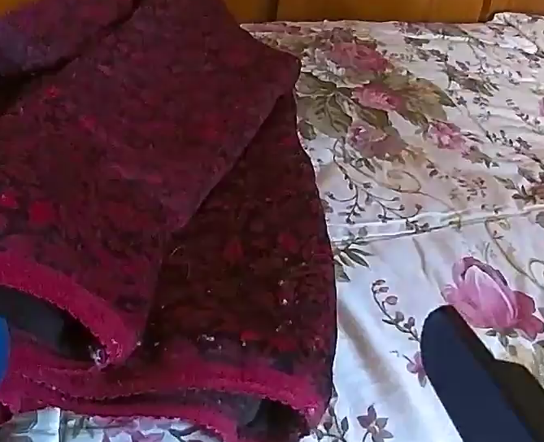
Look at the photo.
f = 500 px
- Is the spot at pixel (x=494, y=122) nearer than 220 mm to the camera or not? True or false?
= False.
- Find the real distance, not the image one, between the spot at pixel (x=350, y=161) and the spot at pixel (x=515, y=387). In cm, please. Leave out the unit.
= 32.4
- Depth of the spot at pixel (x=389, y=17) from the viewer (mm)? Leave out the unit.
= 729
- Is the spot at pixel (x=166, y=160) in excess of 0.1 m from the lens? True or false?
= True.
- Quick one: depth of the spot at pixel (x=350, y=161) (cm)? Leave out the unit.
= 39.9
